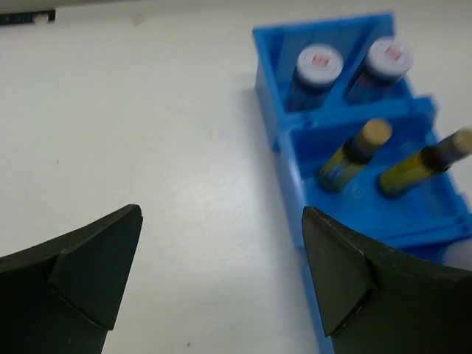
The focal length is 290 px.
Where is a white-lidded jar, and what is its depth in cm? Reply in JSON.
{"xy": [318, 68], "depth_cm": 39.0}
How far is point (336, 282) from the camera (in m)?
0.10
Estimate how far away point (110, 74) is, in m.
0.50
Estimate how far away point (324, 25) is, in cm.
40.3
